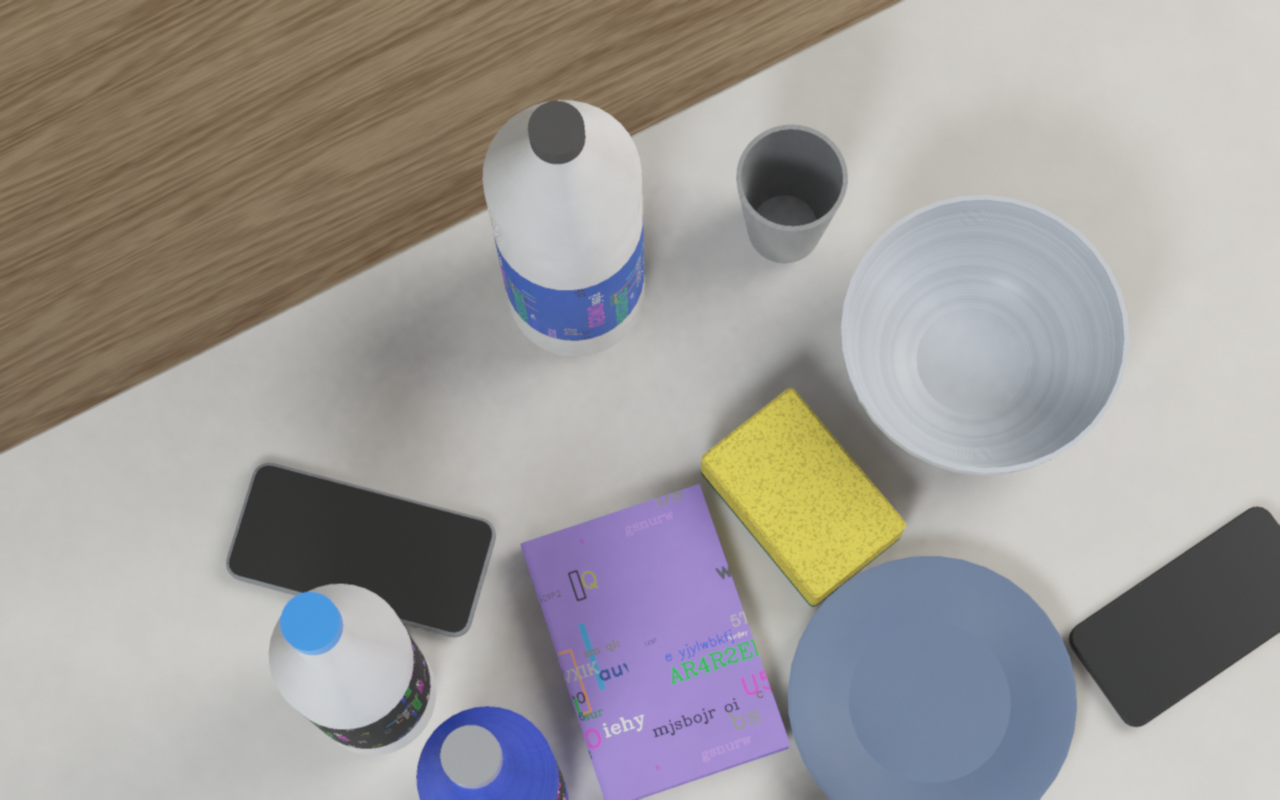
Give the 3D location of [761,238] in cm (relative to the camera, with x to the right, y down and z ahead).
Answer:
(7.6, -10.0, 160.0)

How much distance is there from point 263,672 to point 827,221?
44.5 cm

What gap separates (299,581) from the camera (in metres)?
1.599

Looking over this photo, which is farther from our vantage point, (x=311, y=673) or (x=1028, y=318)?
(x=1028, y=318)

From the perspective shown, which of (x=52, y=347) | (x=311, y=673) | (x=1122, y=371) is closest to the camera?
(x=311, y=673)

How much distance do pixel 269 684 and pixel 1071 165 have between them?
0.609 metres

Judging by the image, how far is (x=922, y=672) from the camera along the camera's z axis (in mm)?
1586

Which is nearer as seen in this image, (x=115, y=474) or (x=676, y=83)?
(x=115, y=474)

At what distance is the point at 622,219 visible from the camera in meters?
1.415

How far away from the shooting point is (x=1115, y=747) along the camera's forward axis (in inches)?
62.15

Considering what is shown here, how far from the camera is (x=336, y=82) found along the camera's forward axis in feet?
8.450

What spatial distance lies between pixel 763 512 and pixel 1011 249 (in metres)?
0.233

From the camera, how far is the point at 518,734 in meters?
1.374

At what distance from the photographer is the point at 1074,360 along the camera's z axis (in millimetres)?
1615

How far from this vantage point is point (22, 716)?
5.215 ft

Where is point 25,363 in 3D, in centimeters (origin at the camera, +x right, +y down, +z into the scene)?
(-59.9, -3.6, 251.1)

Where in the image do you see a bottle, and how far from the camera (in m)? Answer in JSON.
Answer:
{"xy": [352, 669], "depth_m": 1.365}

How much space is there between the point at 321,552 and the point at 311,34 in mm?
1096

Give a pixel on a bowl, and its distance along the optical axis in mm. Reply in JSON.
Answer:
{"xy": [984, 334], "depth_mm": 1636}
